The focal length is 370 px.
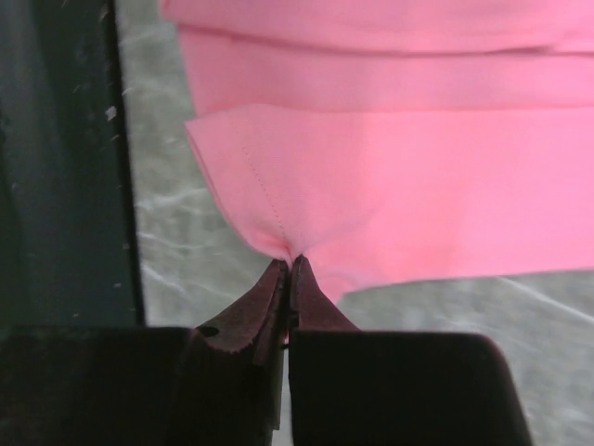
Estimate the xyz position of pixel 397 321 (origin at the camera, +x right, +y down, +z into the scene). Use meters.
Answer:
(0.061, 0.065, 0.238)

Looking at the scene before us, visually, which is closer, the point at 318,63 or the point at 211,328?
the point at 211,328

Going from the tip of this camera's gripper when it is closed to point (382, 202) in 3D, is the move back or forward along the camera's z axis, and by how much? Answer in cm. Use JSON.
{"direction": "forward", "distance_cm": 6.4}

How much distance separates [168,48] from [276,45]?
0.060 meters

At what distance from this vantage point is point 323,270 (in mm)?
224

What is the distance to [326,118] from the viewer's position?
0.675 ft

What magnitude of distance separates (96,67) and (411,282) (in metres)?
0.224

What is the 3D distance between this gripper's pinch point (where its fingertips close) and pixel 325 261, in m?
0.075

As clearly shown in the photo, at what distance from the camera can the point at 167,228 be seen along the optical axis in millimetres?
222

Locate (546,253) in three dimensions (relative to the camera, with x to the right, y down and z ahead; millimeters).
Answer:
(150, 20, 224)

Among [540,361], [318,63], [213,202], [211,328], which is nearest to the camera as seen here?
[211,328]

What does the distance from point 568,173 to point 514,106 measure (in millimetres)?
52

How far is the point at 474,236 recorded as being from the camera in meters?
0.220

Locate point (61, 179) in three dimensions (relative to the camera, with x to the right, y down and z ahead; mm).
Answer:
(-143, -24, 212)

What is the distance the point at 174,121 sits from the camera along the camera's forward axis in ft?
0.682

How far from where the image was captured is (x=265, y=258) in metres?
0.228

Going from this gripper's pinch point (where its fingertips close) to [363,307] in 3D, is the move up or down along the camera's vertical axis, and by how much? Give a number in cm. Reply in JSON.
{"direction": "down", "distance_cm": 3.7}

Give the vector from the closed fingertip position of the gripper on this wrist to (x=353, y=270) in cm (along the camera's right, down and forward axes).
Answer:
(3.5, 1.2, 7.6)

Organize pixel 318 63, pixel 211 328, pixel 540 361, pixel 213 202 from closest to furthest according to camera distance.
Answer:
pixel 211 328, pixel 318 63, pixel 213 202, pixel 540 361

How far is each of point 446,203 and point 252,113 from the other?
124mm

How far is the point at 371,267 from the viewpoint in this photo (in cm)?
22.4

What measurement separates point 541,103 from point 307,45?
0.442ft

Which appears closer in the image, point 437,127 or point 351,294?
point 437,127

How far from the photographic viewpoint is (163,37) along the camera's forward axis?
19.8 centimetres

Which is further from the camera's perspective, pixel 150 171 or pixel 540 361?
pixel 540 361

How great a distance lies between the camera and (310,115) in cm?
20.6

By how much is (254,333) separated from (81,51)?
0.202m
